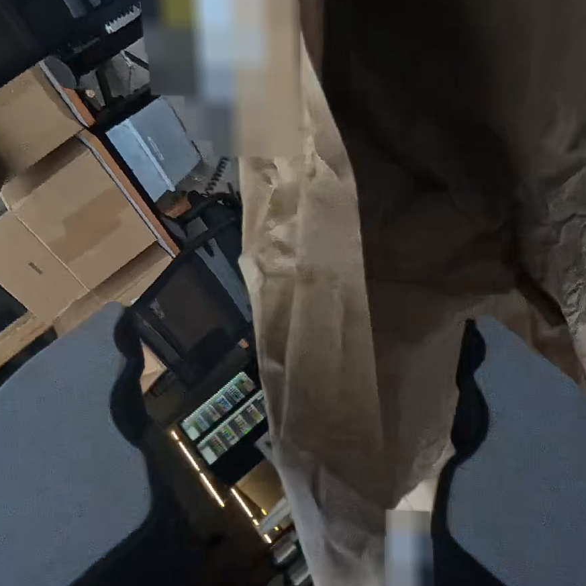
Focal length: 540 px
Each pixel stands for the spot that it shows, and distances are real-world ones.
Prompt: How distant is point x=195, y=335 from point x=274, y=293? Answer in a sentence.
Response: Taking depth into account, point x=274, y=293 and point x=195, y=335 are 2.05 meters apart.

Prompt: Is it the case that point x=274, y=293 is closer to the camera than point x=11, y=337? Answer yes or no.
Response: yes

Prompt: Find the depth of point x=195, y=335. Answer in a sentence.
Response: The camera is separated from point x=195, y=335 by 2.14 meters.

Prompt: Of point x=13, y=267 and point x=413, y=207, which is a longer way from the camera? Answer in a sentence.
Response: Of point x=13, y=267 and point x=413, y=207, the more distant from the viewpoint is point x=13, y=267.

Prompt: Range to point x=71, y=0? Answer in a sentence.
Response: The picture puts point x=71, y=0 at a depth of 1.55 meters.

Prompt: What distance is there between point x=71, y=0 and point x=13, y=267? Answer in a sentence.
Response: The actual distance between point x=71, y=0 and point x=13, y=267 is close to 1.03 meters.

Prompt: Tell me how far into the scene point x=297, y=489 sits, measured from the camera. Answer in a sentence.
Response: The range from the camera to point x=297, y=489 is 0.11 meters.

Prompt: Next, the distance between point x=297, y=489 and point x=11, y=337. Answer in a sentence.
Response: A string stretched from point x=297, y=489 to point x=11, y=337 would measure 5.28 meters.

